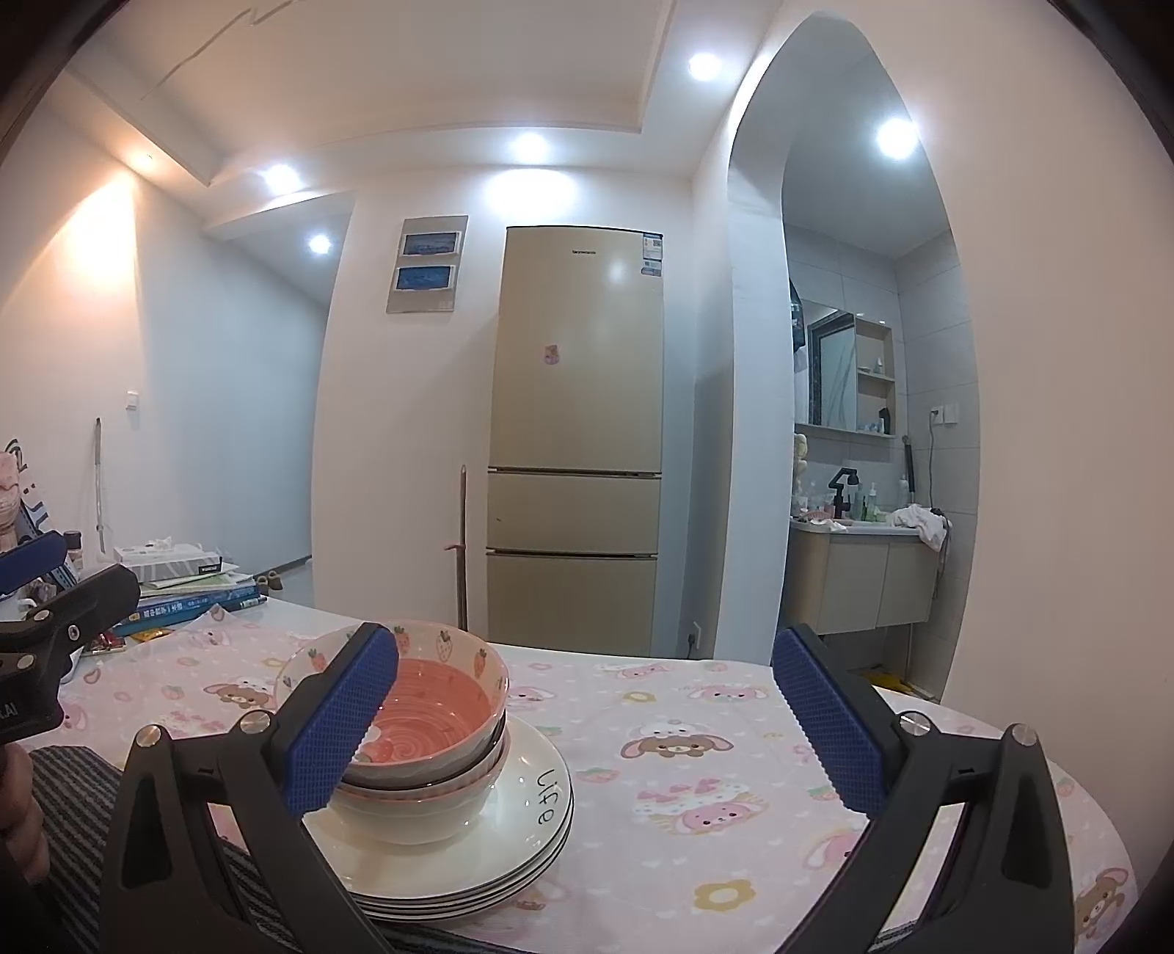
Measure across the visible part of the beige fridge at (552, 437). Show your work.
Real size ≈ 50.6 cm
Opposite edges: (491, 435), (660, 443)
Size in pixels = √((660 - 491)² + (443 - 435)²) = 169 px
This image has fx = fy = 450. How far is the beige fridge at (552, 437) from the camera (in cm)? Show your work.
Depth = focal length × real size / size in pixels = 450 × 50.6 / 169 = 134.7 cm
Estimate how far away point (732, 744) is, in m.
0.339
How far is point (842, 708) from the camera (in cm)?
7.1
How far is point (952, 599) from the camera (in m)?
1.507
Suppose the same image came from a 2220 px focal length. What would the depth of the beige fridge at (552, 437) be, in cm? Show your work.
Depth = focal length × real size / size in pixels = 2220 × 50.6 / 169 = 664.7 cm
